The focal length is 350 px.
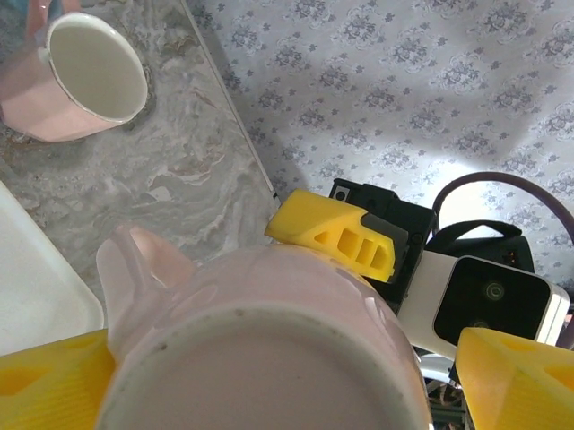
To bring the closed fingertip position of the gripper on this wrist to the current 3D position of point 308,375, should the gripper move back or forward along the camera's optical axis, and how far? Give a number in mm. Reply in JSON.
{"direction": "back", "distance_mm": 37}

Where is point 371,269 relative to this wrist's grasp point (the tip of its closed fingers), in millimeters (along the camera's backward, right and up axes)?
(-59, 33, 12)

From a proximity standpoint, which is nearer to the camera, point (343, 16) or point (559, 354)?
point (559, 354)

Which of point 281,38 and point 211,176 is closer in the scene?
point 211,176

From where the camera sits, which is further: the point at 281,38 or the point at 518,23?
the point at 281,38

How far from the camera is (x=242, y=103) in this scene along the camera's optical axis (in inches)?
27.32

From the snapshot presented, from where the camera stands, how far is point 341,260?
0.140 metres

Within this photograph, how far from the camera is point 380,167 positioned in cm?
67.4

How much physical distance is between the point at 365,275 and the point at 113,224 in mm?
329

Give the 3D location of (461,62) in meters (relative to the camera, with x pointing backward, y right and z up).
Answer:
(-0.531, 0.259, 0.234)

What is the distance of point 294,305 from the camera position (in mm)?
58

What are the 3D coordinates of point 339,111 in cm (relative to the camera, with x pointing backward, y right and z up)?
(-63.7, 8.7, 18.9)

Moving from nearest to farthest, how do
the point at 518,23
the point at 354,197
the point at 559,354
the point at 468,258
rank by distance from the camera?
the point at 559,354 → the point at 468,258 → the point at 354,197 → the point at 518,23

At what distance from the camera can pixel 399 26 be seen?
0.531 m

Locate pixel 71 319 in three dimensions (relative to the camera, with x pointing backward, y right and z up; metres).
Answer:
(-0.332, -0.210, -0.099)

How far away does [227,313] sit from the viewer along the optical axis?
2.24 inches

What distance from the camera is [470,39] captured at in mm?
511

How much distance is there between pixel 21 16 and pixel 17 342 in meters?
0.300

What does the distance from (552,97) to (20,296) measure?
70.6 centimetres

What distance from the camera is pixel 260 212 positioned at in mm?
645

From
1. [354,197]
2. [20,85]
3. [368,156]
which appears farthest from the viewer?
[368,156]

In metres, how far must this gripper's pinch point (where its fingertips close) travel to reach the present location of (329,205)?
0.064

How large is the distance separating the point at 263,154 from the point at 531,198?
0.513 m

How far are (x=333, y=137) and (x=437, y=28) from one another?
0.243m

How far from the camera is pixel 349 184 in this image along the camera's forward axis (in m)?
0.212

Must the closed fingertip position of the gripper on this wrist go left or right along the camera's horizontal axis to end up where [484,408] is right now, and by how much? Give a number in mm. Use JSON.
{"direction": "right", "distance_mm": 43}

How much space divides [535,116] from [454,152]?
0.127m
